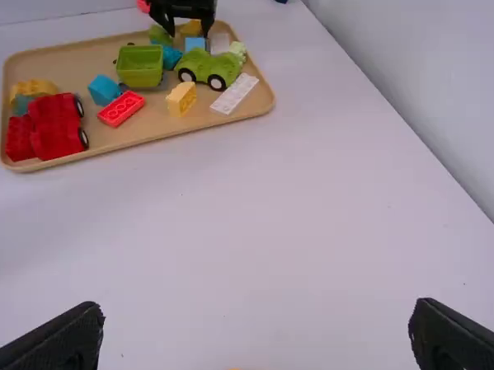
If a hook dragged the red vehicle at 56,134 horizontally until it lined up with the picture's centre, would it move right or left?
right
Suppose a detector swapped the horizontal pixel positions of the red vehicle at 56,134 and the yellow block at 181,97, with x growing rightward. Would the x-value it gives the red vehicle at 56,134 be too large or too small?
too large
